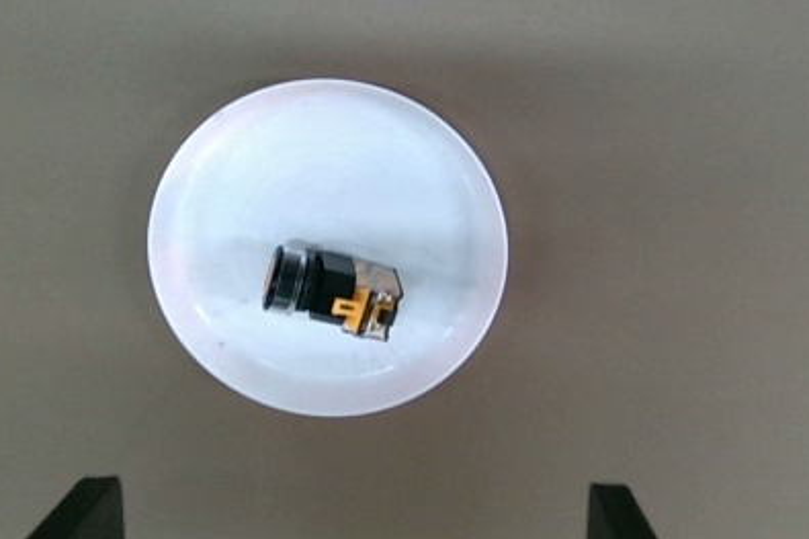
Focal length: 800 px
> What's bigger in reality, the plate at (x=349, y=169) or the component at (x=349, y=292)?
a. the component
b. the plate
b.
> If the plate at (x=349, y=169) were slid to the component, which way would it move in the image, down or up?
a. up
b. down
b.
